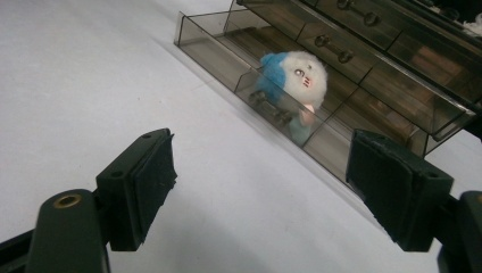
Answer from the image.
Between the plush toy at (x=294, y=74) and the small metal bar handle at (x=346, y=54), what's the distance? ~6.0 centimeters
